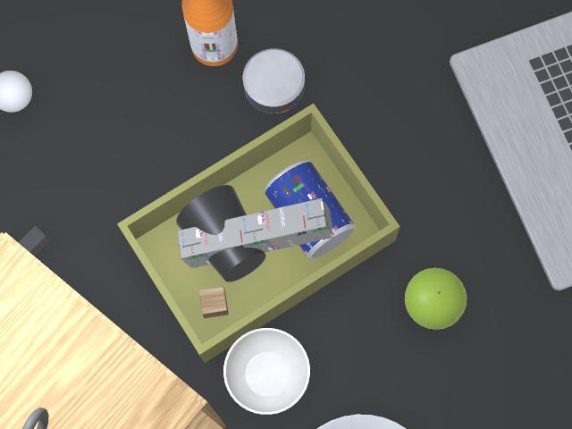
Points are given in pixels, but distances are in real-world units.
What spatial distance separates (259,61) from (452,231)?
13.74 inches

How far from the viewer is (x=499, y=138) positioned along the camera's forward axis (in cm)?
151.2

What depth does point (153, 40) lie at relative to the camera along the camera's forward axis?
1.570 m

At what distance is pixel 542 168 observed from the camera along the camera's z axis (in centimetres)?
150.0

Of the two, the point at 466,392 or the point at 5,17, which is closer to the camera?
the point at 466,392

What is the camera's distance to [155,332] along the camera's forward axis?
4.788 ft

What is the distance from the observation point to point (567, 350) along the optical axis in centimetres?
144.6

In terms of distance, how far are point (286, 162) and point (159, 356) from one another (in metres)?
0.312

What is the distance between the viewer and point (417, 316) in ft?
4.621

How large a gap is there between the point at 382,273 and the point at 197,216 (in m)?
0.261

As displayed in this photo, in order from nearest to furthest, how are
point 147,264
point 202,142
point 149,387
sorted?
point 149,387
point 147,264
point 202,142

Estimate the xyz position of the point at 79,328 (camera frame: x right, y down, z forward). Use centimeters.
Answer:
(-21.6, 11.9, 116.7)

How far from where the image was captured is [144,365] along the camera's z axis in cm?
115.5

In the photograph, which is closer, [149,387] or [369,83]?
[149,387]

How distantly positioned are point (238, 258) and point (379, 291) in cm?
20.3

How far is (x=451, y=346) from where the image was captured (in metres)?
1.450

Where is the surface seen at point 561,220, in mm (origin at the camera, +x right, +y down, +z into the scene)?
(366, 8, 1480)
